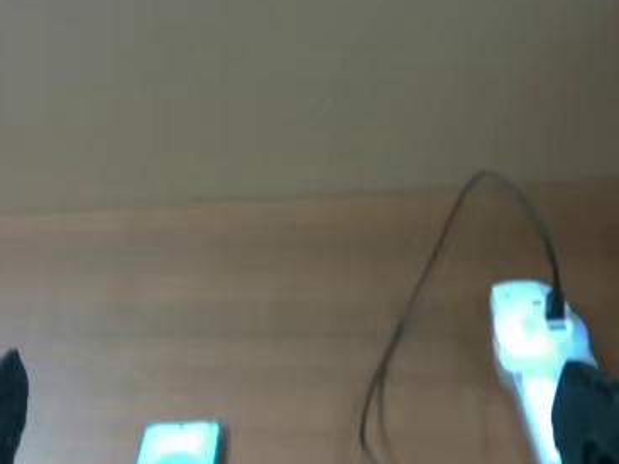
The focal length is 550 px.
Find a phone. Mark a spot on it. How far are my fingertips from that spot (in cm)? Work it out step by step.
Where the fingertips would meet: pixel (289, 386), depth ~ 9.5 cm
Phone: pixel (181, 446), depth ~ 45.7 cm
Forward = object depth - fingertip depth = 45.7 - 9.5 = 36.2 cm
Right of the fingertips ~ -9.1 cm
Down from the fingertips ~ 18.4 cm
Distance = sqrt(forward**2 + right**2 + down**2) = sqrt(36.2**2 + (-9.1)**2 + 18.4**2) = 41.6 cm
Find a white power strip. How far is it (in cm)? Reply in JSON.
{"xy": [538, 344], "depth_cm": 42.8}
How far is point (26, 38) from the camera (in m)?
0.644
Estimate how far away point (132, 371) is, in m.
0.535
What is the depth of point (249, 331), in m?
0.556
